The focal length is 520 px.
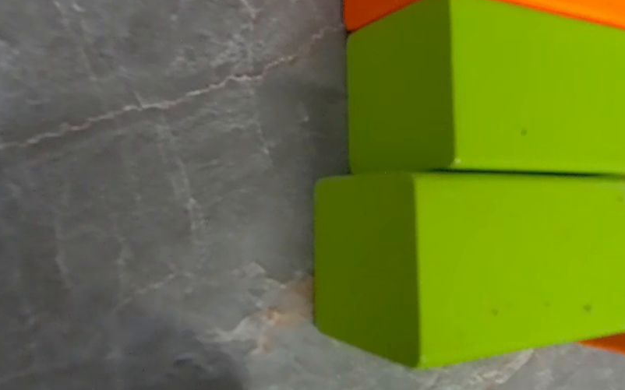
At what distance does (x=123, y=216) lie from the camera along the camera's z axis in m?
0.090

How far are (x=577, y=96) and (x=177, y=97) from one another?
7.8 cm

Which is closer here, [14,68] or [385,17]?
[14,68]

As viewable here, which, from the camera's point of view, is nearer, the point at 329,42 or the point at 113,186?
the point at 113,186

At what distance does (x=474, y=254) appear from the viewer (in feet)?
0.310

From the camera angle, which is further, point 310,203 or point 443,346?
point 310,203

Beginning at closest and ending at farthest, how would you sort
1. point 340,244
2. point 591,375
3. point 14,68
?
point 14,68 < point 340,244 < point 591,375

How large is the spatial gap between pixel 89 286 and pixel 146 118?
2.9cm

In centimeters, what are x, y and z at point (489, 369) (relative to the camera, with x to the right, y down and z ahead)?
(4.1, 3.9, 14.0)

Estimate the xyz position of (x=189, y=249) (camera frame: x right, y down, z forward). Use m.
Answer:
(-0.023, 0.009, 0.097)

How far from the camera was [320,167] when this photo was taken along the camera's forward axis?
11.3 cm

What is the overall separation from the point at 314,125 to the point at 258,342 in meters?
0.043

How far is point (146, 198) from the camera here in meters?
0.092

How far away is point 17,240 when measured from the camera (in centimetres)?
8.0

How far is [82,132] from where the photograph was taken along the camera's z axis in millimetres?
86

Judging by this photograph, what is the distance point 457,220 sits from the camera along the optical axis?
93mm

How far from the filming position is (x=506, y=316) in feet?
0.323

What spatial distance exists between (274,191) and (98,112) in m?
0.038

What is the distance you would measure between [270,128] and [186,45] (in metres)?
0.023

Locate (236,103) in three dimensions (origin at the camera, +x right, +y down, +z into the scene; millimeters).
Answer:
(-16, -17, 102)

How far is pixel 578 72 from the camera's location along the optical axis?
11.2cm

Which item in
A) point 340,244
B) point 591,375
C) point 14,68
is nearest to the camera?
point 14,68
